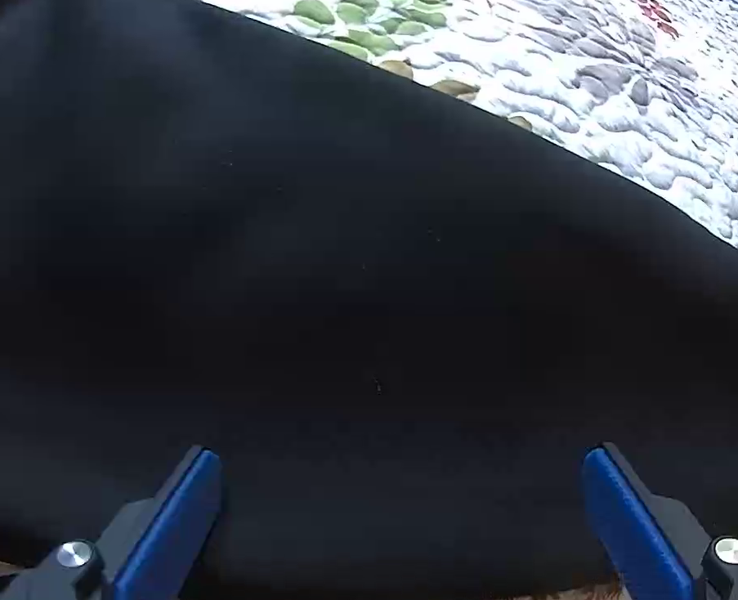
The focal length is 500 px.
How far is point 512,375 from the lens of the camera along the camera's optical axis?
0.139 meters

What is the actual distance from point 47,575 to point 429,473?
9.3 centimetres

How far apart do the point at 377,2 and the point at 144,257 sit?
0.608 feet

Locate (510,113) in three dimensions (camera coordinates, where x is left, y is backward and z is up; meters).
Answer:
(-0.063, -0.210, 0.085)

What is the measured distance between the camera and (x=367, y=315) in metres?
0.134

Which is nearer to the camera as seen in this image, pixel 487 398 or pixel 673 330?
pixel 487 398

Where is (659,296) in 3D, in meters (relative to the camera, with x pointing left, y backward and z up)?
(-0.102, -0.157, 0.002)

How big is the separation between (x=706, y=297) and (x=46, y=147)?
9.14 inches

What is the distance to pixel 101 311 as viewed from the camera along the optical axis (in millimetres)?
116

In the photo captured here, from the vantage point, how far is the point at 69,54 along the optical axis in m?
0.131

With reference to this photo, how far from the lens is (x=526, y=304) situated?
0.145 metres

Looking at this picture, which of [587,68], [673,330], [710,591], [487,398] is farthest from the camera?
[587,68]

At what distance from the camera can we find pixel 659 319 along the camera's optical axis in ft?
0.512

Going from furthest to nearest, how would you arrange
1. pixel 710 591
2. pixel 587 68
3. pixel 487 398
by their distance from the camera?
pixel 587 68 → pixel 487 398 → pixel 710 591

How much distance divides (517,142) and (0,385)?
17.4cm

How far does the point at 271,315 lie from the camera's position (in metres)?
0.127

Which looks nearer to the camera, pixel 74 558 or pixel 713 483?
pixel 74 558

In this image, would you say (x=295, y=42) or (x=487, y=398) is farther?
(x=295, y=42)

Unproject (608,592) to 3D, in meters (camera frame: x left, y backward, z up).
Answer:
(-0.079, -0.135, -0.099)

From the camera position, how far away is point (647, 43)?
0.293 meters

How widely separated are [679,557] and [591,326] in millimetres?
94

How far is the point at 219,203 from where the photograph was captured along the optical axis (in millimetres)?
131

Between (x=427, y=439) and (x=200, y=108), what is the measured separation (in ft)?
0.382
